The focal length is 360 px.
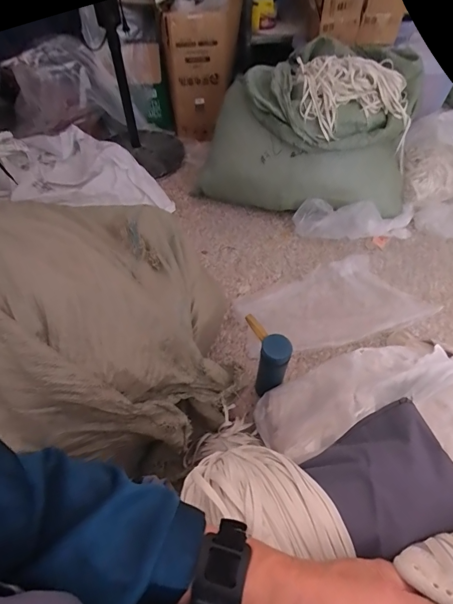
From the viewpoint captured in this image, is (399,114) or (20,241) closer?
(20,241)

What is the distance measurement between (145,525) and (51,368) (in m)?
0.285

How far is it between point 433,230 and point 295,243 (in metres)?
0.477

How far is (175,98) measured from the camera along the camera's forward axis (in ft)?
4.207

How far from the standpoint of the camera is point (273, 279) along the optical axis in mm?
1106

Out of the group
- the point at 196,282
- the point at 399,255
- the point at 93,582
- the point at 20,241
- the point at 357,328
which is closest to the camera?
the point at 93,582

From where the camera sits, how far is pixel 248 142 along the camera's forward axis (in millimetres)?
1127

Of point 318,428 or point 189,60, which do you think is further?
point 189,60

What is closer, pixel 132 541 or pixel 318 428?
pixel 132 541

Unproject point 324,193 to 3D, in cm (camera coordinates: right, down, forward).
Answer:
(31.0, -34.3, 112.5)

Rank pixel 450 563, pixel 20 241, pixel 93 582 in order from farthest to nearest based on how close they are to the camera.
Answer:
pixel 20 241 → pixel 450 563 → pixel 93 582

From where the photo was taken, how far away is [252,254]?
114.2cm

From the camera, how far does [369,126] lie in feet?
3.333

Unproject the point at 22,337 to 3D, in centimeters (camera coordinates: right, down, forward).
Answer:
(-27.2, 4.8, 47.7)

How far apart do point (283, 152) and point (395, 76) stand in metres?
0.370

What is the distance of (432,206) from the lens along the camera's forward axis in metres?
1.182

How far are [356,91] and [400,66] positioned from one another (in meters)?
0.189

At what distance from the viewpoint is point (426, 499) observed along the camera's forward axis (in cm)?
30.8

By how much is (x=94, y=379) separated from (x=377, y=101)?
1051 mm

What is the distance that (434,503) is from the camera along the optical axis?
12.10 inches

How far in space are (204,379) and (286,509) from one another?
388 mm

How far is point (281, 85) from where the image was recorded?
100.4 centimetres

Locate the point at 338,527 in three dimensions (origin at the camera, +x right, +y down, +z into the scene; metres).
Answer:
(0.097, 0.195, 0.310)
